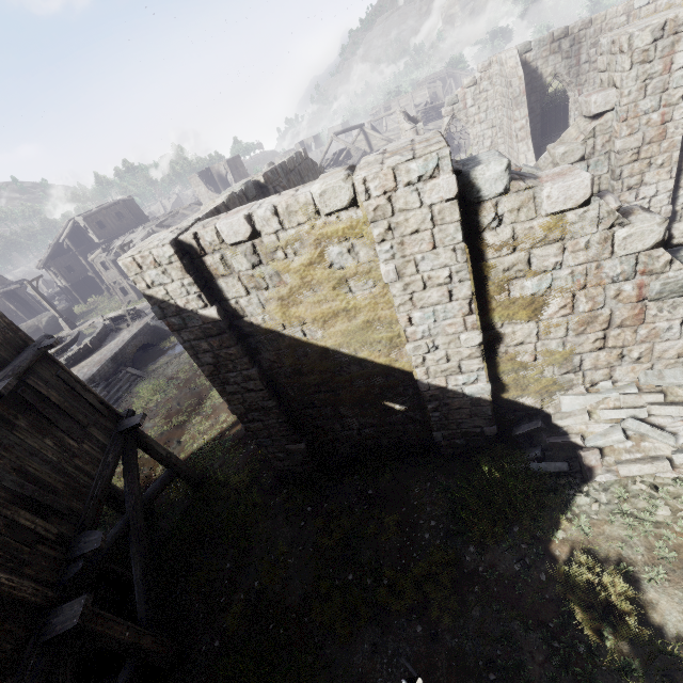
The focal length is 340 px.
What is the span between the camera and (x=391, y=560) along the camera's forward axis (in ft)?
23.3

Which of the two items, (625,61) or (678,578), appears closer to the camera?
(678,578)

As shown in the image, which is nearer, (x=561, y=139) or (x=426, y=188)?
(x=426, y=188)

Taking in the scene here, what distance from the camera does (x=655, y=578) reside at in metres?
4.80

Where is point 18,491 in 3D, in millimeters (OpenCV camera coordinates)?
(-5616, 2609, 5941)

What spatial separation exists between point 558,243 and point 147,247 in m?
6.92

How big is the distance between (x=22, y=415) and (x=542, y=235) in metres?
10.0

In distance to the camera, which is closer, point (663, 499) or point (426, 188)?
point (426, 188)

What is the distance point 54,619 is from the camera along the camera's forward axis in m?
5.38

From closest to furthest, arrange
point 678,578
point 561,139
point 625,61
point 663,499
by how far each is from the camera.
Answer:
point 678,578, point 663,499, point 625,61, point 561,139

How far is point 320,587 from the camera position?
7.46 metres

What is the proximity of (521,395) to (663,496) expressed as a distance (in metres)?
2.58

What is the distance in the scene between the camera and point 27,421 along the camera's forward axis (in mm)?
6797

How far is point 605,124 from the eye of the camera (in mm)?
8258

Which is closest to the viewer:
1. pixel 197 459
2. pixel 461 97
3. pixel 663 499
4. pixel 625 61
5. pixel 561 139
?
pixel 663 499

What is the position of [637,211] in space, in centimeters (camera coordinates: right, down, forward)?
(455, -199, 525)

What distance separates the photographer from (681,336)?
19.5ft

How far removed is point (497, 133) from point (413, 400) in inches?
789

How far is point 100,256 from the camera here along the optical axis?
105 feet

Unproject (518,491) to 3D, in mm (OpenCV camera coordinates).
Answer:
(3459, 2936, 6688)

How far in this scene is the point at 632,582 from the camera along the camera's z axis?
4.92m

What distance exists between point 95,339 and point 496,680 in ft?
86.6

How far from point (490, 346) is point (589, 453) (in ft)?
8.38
